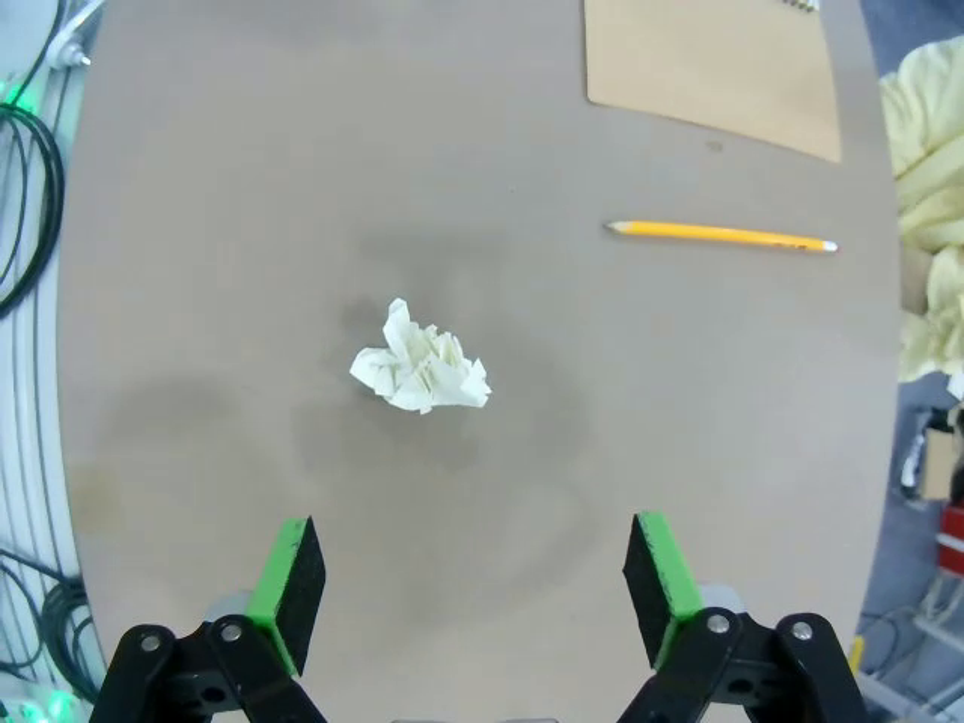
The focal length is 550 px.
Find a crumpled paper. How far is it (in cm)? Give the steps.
Position in the image: (419, 366)
Endpoints: (399, 409), (451, 335)
Apparent span = sqrt((451 - 399)^2 + (409 - 335)^2) = 90 px
Actual span ≈ 4.5 cm
Depth = focal length * actual span / apparent span = 550 * 4.5 / 90 = 27.5 cm
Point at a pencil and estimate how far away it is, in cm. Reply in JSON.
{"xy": [722, 235], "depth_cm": 30.8}
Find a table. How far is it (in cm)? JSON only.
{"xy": [198, 302], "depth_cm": 27.0}
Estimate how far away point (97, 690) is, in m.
0.399
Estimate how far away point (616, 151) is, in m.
0.299
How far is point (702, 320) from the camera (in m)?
0.314
